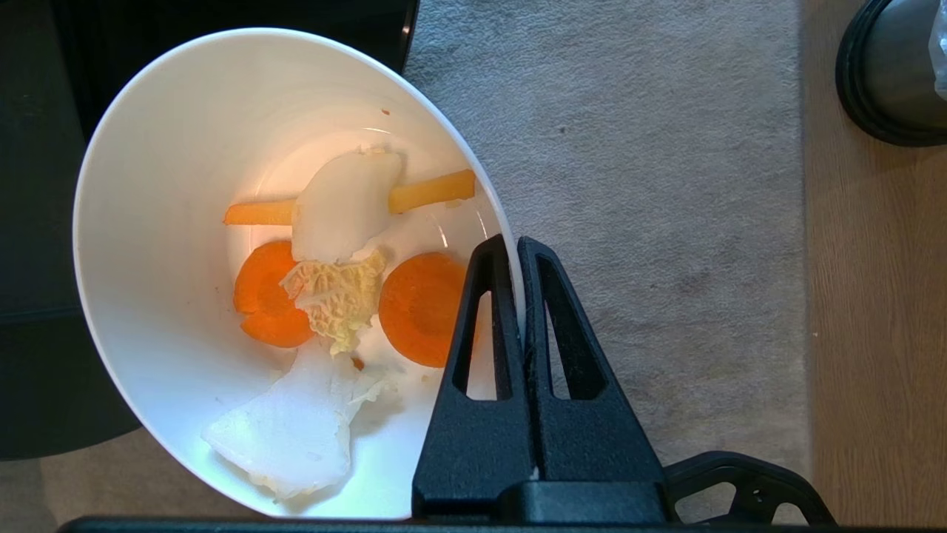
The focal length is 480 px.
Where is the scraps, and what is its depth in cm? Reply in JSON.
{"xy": [340, 281], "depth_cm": 14.5}
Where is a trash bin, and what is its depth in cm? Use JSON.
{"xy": [898, 66], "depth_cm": 57.5}
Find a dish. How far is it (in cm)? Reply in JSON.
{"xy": [169, 222], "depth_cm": 14.1}
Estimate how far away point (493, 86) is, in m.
0.725
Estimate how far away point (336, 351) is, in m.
0.149
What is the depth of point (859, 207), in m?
0.670
